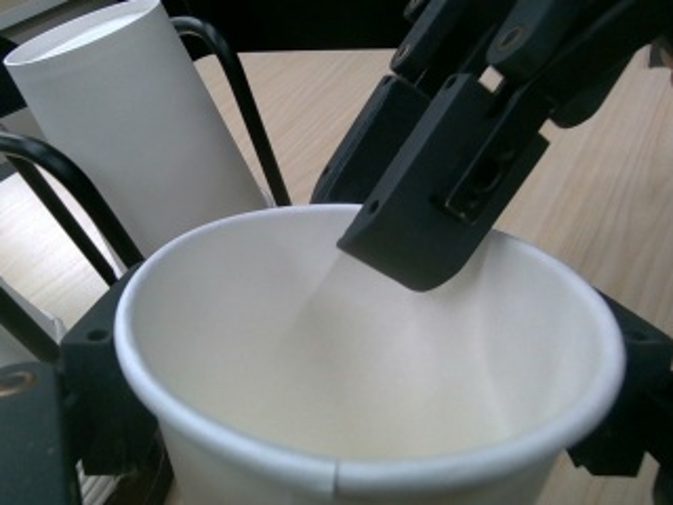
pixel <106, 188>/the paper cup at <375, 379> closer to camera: the paper cup at <375, 379>
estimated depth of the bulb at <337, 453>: not in the image
